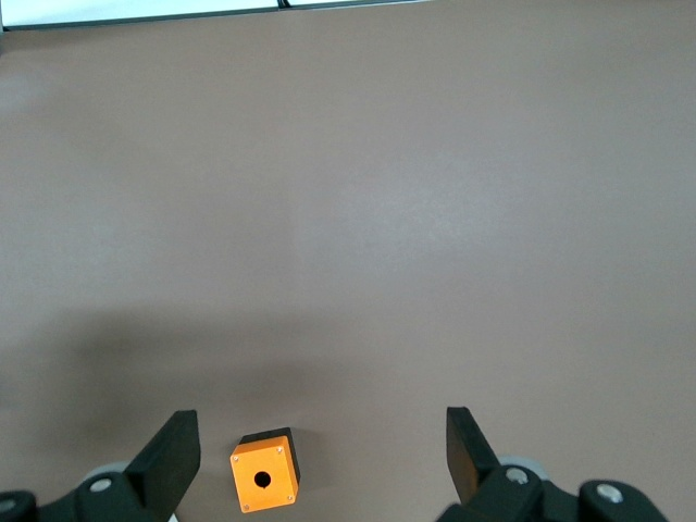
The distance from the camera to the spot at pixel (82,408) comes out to 61 centimetres.
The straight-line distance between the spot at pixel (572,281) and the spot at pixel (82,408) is 73 centimetres.
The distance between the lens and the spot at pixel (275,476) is 54 centimetres.
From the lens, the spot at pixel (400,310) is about 60 centimetres away.
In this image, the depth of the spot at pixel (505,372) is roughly 60 centimetres.
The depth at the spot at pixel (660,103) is 59 centimetres.
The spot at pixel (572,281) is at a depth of 60 centimetres.
